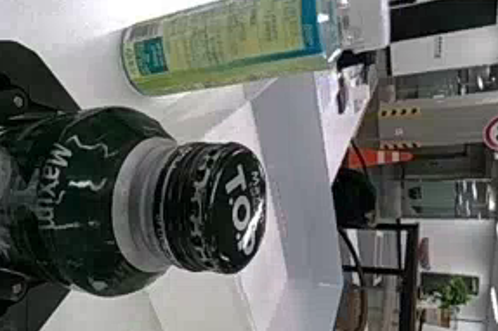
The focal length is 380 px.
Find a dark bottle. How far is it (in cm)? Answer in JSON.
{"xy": [72, 200], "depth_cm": 9.3}
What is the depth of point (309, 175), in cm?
48.0
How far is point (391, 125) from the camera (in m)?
6.59
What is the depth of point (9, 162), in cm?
10.5
